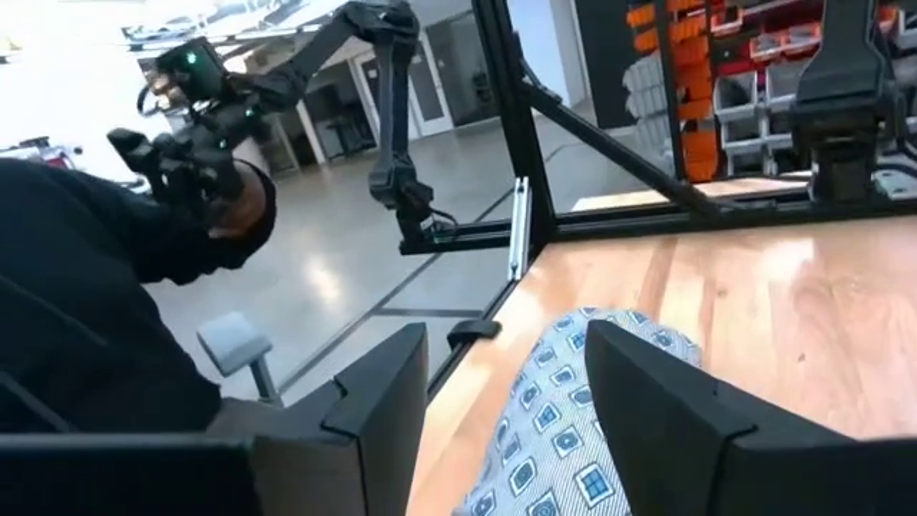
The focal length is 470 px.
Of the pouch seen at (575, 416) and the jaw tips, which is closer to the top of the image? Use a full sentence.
The jaw tips are nearer the top of the image than the pouch seen at (575, 416).
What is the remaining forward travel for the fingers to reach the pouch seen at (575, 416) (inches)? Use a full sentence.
The approach-axis offset between the TCP and the pouch seen at (575, 416) is 5.4 inches.
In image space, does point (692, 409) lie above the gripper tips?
No.
